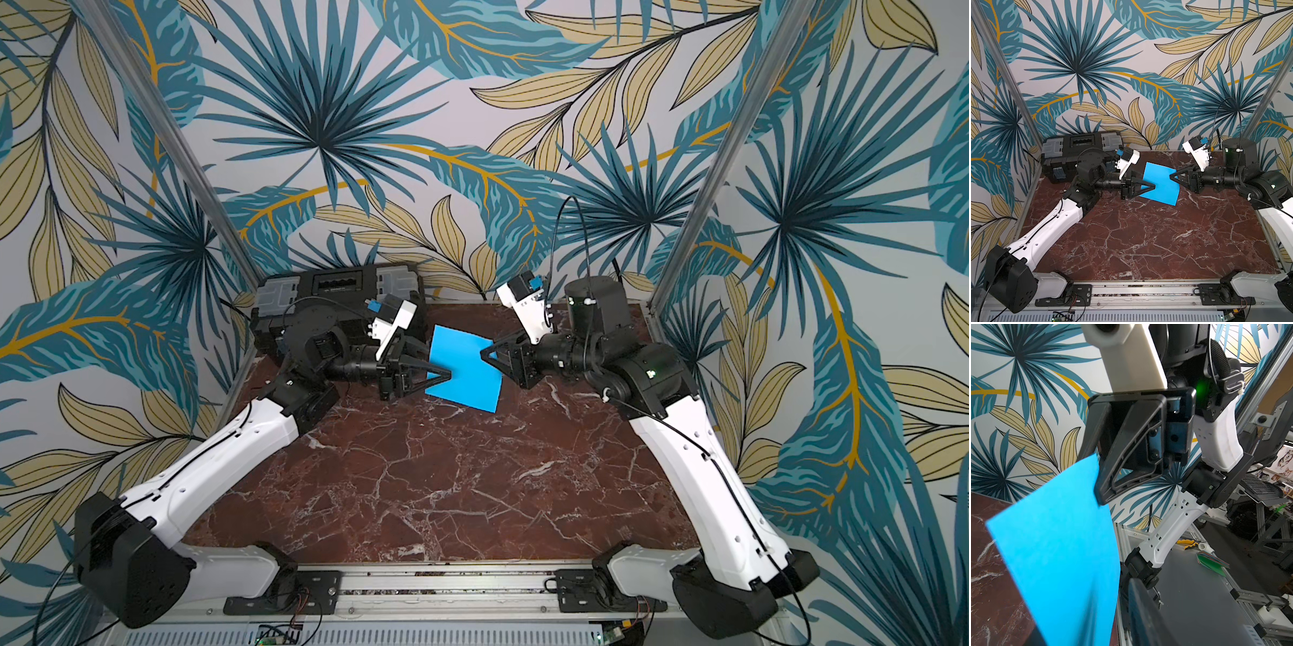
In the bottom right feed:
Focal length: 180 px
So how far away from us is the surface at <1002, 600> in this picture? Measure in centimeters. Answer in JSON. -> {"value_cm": 37}
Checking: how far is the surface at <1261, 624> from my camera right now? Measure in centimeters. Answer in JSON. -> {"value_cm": 71}
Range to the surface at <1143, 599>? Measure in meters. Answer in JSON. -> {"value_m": 0.08}
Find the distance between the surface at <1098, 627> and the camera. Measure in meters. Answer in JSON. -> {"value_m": 0.11}
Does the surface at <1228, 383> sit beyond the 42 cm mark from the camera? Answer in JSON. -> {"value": false}
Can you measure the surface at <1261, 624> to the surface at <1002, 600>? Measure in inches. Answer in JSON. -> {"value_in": 33}
